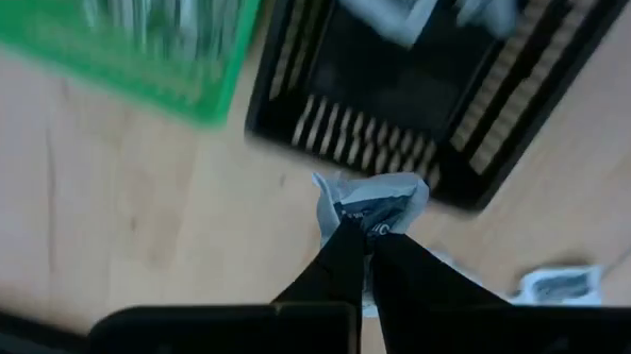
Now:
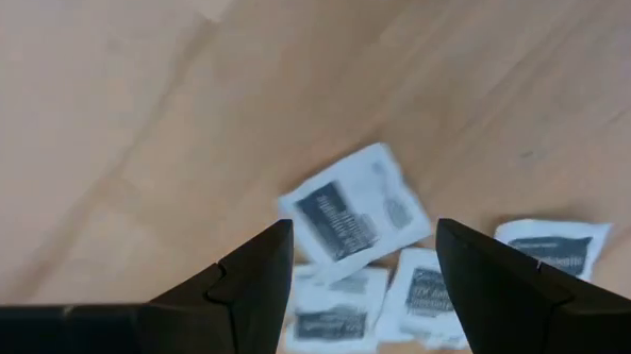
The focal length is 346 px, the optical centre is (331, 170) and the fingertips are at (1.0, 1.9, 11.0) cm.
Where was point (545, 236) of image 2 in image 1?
[554, 278]
